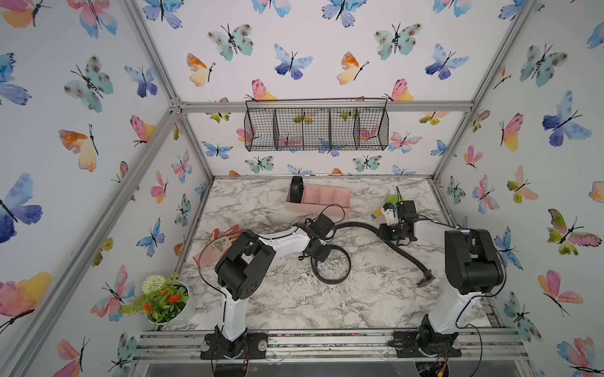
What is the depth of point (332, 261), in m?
0.94
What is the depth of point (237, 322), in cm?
61.1
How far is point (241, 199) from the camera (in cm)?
114.7
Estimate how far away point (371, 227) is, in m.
1.02
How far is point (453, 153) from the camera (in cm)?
111.9
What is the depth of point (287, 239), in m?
0.61
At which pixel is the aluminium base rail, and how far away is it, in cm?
(359, 345), 76.6 cm
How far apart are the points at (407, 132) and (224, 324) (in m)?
1.03
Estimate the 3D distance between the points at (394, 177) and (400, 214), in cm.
45.9
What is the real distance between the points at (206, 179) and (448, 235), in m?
1.12
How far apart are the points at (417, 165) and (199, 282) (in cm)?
113.6
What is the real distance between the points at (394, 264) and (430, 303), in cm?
17.3
